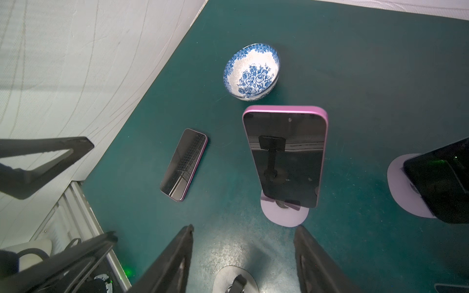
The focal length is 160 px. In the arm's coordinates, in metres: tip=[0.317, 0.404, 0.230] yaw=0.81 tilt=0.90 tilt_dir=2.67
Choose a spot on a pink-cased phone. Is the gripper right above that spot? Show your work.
Pink-cased phone: pixel (313, 110)
Where the gripper would land: (284, 219)
Offset right in the image ≈ 0.051 m
Offset up in the image ≈ 0.077 m
Image right, in the arm's axes = (cos(yaw), sin(yaw)) = (cos(0.81), sin(0.81)) = (0.689, 0.724)
Image up, in the arm's axes = (-sin(yaw), cos(yaw)) = (-0.724, 0.689)
Move = offset right × image right + offset up × image up = 0.051 × (0.689, 0.724) + 0.077 × (-0.724, 0.689) = (-0.021, 0.090) m
Goal = tip + move = (0.317, 0.404) + (-0.021, 0.090) = (0.296, 0.494) m
Distance to move = √((-0.021)² + 0.090²) = 0.092 m
Lined up (within 0.02 m)? 0.092 ≥ 0.02, so no
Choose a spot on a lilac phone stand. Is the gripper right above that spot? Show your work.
Lilac phone stand: pixel (289, 216)
Where the gripper would land: (284, 219)
Offset right in the image ≈ 0.009 m
Offset up in the image ≈ 0.005 m
Image right, in the arm's axes = (cos(yaw), sin(yaw)) = (cos(0.81), sin(0.81)) = (0.689, 0.724)
Image up, in the arm's axes = (-sin(yaw), cos(yaw)) = (-0.724, 0.689)
Move = offset right × image right + offset up × image up = 0.009 × (0.689, 0.724) + 0.005 × (-0.724, 0.689) = (0.003, 0.010) m
Goal = tip + move = (0.317, 0.404) + (0.003, 0.010) = (0.320, 0.414) m
Distance to move = √(0.003² + 0.010²) = 0.010 m
Lined up (within 0.02 m)? 0.010 < 0.02, so yes
